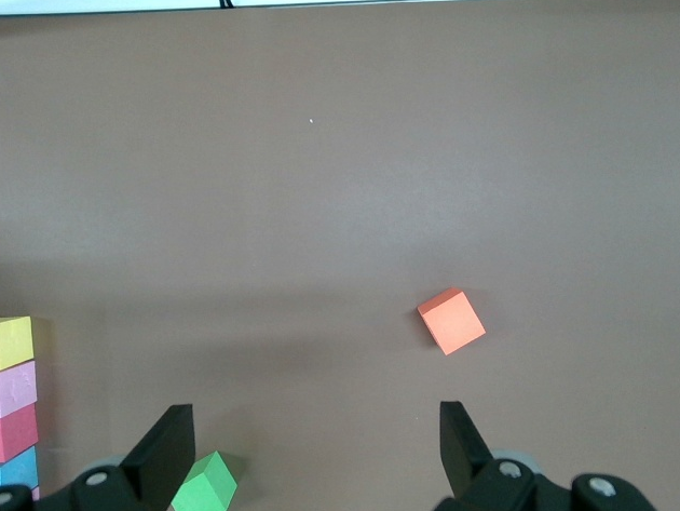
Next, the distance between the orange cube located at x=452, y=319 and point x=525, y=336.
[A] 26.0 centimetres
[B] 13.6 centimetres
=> B
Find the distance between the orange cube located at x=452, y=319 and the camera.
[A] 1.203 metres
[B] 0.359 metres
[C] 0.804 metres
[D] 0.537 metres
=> D
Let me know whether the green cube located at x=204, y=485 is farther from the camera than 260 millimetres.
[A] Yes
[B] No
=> A
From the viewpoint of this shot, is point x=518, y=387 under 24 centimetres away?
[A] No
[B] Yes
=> A
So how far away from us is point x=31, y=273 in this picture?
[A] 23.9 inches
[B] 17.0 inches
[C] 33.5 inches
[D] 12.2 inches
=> A
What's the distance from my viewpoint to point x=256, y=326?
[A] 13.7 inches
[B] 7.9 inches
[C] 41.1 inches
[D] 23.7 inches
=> D
